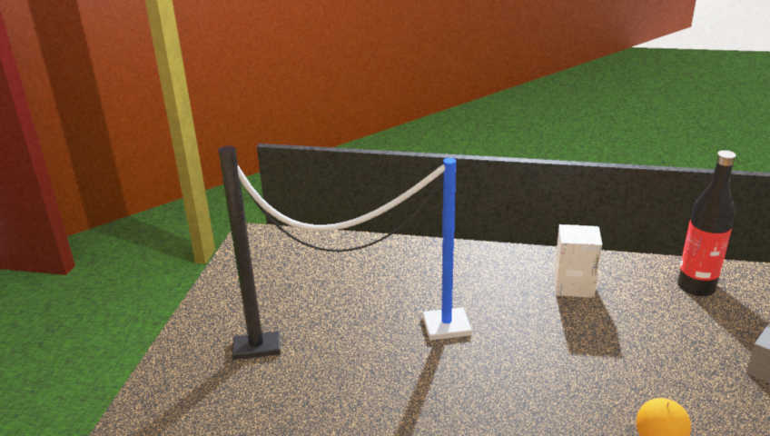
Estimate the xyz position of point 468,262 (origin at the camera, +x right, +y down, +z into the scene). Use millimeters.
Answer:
(185, 97, 1626)

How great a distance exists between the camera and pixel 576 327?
1424 mm

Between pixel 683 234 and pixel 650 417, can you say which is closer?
pixel 650 417

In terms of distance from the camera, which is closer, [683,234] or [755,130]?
[683,234]

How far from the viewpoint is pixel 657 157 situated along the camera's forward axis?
12.919ft

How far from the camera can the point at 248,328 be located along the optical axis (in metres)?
1.358

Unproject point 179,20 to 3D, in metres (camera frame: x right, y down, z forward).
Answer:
(-0.929, -0.892, 3.330)

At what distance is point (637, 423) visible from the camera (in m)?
1.156

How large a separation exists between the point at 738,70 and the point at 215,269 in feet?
14.912

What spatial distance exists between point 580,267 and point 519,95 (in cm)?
343.3

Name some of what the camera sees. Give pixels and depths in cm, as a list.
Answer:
- bottle (708,232): 142.3 cm

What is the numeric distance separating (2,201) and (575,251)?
2.469 meters

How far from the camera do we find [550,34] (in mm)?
4908

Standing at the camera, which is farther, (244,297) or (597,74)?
(597,74)

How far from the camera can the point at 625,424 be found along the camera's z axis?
1.208m

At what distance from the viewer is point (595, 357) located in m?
1.349

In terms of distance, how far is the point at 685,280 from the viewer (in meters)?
1.502

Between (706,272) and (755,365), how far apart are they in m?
0.235
